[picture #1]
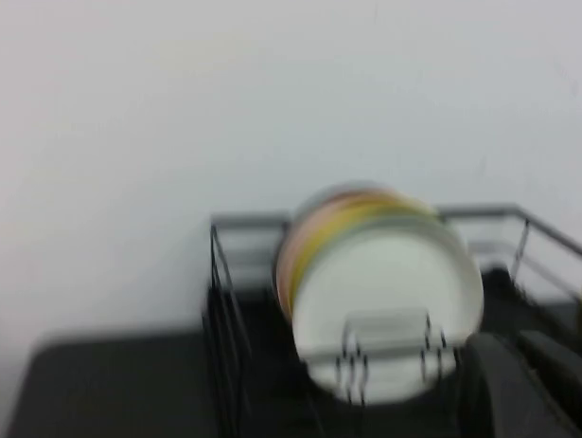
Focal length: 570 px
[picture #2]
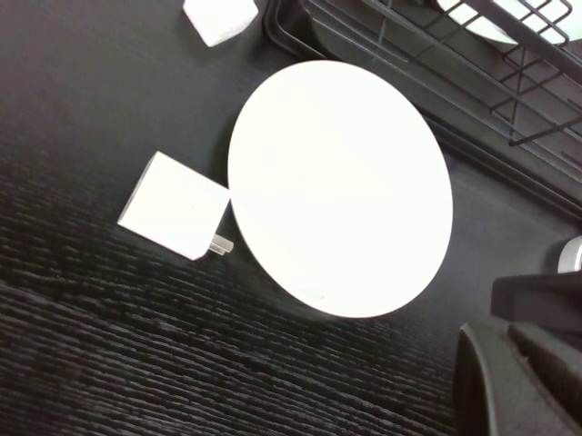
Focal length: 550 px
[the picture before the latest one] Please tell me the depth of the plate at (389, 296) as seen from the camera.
Approximately 0.610 metres.
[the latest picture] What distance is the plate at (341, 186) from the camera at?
Approximately 0.423 metres.
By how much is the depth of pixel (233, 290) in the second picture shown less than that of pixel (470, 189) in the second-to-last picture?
0.362 metres.
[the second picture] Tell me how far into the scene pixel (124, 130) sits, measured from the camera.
Approximately 0.362 metres.
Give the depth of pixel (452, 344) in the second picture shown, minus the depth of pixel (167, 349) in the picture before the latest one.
-0.250 metres.
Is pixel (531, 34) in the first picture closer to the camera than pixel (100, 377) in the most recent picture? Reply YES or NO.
NO.
